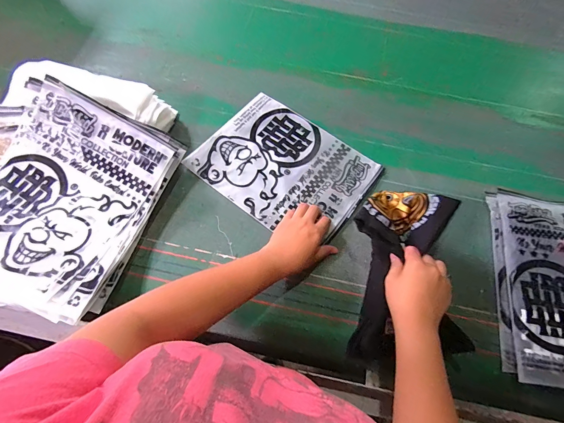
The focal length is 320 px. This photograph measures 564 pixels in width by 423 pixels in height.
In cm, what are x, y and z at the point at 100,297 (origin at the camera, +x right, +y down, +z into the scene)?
(-27.4, 12.9, 47.8)

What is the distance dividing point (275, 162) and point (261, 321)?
30.2 centimetres

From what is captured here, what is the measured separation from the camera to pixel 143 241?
0.56m

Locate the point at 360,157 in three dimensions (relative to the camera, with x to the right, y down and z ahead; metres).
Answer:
(0.161, -0.110, 0.646)

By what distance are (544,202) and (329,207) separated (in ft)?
1.30

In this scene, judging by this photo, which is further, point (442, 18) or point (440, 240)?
point (442, 18)

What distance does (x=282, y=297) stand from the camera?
52.8 centimetres

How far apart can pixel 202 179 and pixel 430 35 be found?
0.69 m

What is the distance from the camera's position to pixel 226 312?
42.2 centimetres

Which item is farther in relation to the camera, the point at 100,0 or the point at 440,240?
the point at 100,0

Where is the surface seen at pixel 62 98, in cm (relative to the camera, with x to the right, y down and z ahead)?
(-38.1, -19.6, 54.9)

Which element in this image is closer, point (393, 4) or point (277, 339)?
point (277, 339)

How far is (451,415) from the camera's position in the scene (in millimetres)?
343

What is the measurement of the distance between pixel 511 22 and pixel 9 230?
1.21m

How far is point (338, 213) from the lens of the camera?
23.22 inches

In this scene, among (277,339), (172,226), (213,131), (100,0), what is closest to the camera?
(277,339)

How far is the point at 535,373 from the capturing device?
0.47 m

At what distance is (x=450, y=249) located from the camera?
0.59 metres

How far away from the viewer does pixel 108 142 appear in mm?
560

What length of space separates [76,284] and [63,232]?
0.10 meters

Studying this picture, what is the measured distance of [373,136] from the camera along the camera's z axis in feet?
2.21

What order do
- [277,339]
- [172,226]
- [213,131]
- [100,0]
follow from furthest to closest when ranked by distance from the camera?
[100,0], [213,131], [172,226], [277,339]

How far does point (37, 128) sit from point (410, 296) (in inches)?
26.46
